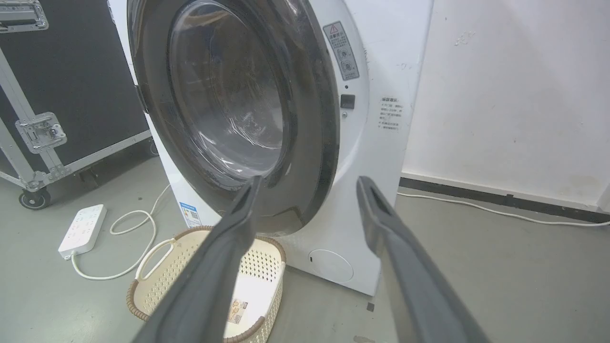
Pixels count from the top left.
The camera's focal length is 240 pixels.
Question: Work out whether the surface at (x=487, y=125) or the surface at (x=71, y=183) is the more distant one.
A. the surface at (x=487, y=125)
B. the surface at (x=71, y=183)
Answer: B

Question: Quick one: depth of the surface at (x=401, y=136)?
A. 341 mm
B. 739 mm
Answer: A

Question: Using depth, how far is the surface at (x=71, y=183) from the surface at (x=460, y=98)?
A. 3153 mm
B. 1755 mm
Answer: B

Question: Estimate the camera's range to the surface at (x=460, y=98).
A. 733 mm
B. 1322 mm
Answer: A

Question: What depth would a depth sensor at the camera report for the surface at (x=486, y=129)?
A. 1613 mm
B. 743 mm
Answer: B

Question: The surface at (x=487, y=125) is how far from the surface at (x=240, y=299)?
A. 606 mm
B. 1342 mm
C. 902 mm
D. 1998 mm
Answer: C

Question: What's the camera's distance to the surface at (x=240, y=299)?
A. 248 mm
B. 578 mm
C. 163 mm
D. 379 mm
Answer: B

